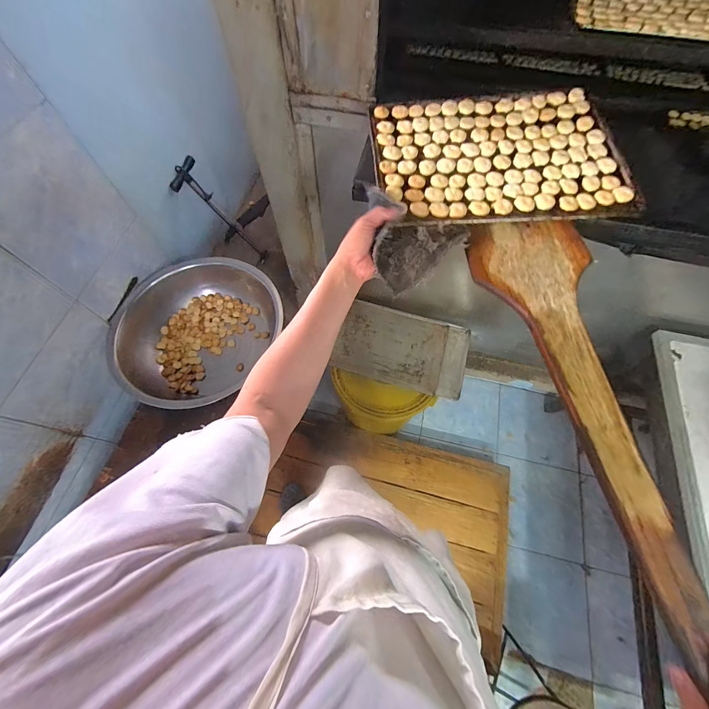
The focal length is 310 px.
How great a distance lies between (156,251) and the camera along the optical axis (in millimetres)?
1426

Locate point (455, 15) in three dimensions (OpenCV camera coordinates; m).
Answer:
(0.244, -0.816, 0.755)

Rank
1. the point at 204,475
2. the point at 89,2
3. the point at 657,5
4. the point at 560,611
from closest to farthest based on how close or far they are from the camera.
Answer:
the point at 204,475, the point at 657,5, the point at 89,2, the point at 560,611

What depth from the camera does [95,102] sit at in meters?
1.01

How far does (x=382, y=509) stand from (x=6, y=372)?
1166mm

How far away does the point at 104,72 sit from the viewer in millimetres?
1018

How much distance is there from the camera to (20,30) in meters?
0.78

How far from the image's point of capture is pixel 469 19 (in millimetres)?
765

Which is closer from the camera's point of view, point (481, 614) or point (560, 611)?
point (481, 614)

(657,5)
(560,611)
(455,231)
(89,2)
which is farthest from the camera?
(560,611)

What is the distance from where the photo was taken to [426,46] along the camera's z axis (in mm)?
798

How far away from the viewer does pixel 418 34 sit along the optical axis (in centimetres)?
77.3

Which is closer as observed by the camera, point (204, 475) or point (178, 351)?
point (204, 475)

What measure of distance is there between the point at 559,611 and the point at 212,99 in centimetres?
278.4

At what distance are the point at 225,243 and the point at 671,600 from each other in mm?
2036

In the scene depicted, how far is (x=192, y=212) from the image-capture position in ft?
5.16

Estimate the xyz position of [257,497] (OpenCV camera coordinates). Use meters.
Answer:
(-0.096, 0.142, 0.312)

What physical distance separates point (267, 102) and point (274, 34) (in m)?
0.14

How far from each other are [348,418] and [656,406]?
3.818ft

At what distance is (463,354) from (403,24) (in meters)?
1.01

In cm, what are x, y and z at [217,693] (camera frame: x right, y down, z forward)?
(-6.7, 16.5, 15.3)

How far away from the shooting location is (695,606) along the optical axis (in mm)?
351

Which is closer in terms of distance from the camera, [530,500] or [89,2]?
[89,2]
